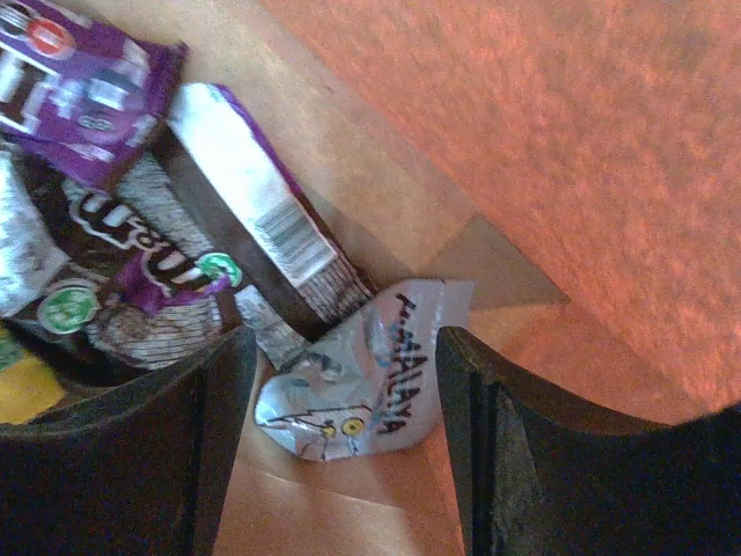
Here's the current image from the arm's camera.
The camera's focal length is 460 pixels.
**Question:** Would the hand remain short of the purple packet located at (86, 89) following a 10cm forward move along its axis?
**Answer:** No

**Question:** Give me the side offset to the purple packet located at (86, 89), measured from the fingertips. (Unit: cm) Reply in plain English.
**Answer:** Lining my fingers up with the purple packet located at (86, 89) takes a sideways move of 7.8cm to the left.

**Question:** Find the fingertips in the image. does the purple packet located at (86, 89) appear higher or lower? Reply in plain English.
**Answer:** In the image, the purple packet located at (86, 89) appears higher than the fingertips.

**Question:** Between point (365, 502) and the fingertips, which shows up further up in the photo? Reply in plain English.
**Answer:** In the photo, the fingertips appear further up.

